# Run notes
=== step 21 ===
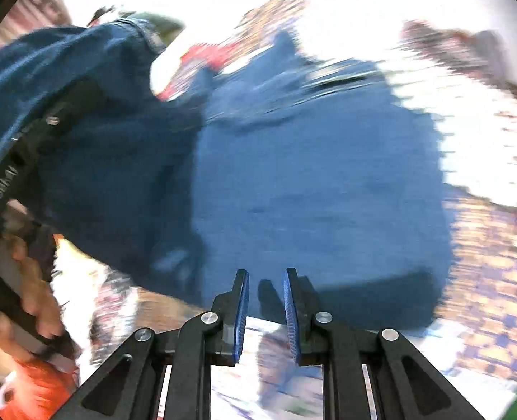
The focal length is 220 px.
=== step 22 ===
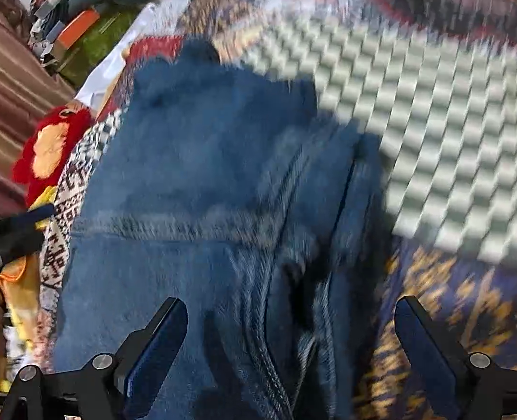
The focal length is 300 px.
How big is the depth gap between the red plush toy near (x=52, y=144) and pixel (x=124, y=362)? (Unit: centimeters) 52.5 cm
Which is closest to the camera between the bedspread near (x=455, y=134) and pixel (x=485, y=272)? pixel (x=485, y=272)
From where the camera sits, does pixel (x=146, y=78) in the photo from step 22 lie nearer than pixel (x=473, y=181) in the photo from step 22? no
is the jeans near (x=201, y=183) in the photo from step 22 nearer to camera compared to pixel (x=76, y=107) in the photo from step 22 yes
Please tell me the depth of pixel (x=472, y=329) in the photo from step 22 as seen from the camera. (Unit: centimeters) 12.4 cm
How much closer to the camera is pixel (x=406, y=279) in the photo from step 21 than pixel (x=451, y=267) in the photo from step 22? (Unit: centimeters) 2.7 cm
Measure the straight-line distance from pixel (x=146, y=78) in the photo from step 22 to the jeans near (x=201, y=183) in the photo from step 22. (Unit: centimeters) 12.3 cm
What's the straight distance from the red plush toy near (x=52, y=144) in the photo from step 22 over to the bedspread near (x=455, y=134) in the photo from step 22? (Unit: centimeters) 78.9 cm
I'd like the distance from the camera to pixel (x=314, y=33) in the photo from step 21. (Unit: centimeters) 32.9 cm
